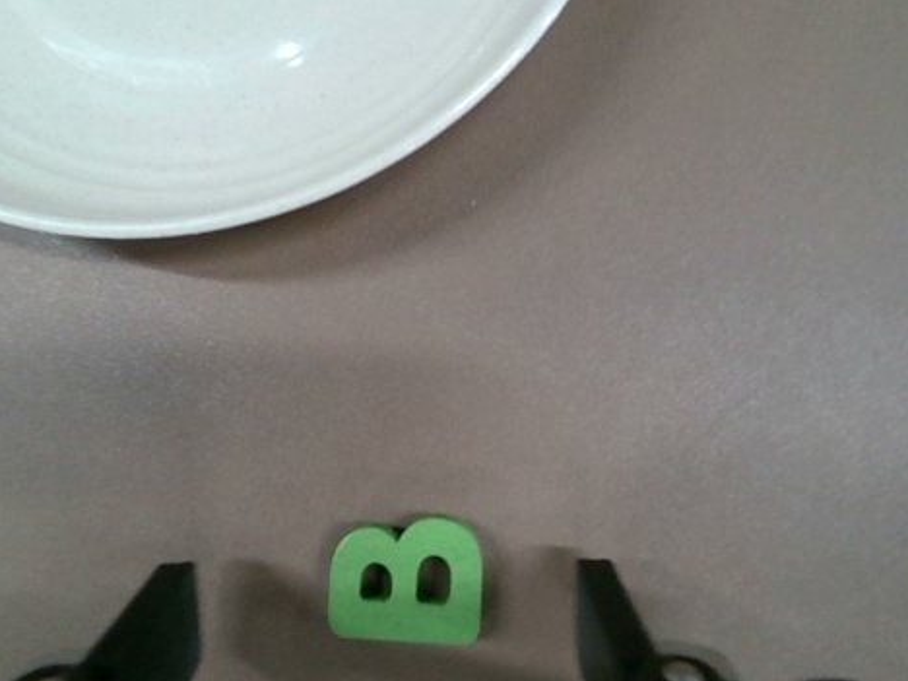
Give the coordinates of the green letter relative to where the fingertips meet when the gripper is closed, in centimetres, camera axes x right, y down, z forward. (0.5, -0.4, -1.2)
